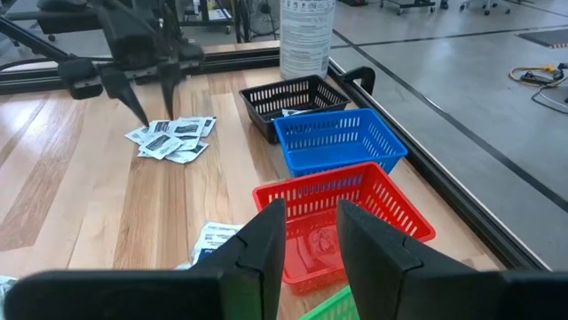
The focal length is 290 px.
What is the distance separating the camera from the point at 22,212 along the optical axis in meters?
0.349

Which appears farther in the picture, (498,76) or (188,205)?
(498,76)

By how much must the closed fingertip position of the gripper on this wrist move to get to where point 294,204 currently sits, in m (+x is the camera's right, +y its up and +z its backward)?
(0.001, -0.033, -0.223)

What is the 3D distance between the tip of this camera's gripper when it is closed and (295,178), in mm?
210

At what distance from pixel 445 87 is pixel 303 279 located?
2.616m

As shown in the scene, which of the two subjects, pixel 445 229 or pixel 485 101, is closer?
pixel 445 229

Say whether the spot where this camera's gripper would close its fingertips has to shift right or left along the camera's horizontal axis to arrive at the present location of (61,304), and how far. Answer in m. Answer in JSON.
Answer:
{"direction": "left", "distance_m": 0.039}

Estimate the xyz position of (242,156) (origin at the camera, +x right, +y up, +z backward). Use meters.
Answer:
(-0.063, 0.006, -0.435)

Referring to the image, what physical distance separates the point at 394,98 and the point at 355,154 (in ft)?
6.599

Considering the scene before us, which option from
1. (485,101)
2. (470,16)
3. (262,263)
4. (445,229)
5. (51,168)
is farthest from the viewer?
(470,16)

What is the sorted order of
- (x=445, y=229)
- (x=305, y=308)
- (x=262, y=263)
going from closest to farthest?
(x=262, y=263)
(x=305, y=308)
(x=445, y=229)

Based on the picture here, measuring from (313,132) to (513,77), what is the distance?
116.38 inches

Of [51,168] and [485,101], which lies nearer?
[51,168]

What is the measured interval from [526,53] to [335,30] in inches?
78.14

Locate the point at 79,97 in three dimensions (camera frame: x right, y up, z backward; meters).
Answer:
(-0.282, 0.086, -0.392)

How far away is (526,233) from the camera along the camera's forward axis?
1.301 metres

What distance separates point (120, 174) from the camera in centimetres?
40.2

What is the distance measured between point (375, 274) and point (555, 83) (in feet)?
10.755

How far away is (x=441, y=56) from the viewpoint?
2.868 meters

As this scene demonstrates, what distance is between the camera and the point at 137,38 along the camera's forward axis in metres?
0.371

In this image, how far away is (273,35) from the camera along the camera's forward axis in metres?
2.853

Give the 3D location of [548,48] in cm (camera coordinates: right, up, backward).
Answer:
(276.0, 116.6, -298.9)

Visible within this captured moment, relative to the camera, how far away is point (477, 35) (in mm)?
3371

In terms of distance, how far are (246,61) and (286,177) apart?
1.238 feet

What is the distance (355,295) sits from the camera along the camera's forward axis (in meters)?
0.087

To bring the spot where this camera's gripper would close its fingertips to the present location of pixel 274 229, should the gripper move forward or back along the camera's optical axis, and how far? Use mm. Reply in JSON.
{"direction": "back", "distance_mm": 30}

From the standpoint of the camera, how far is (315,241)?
32.2cm
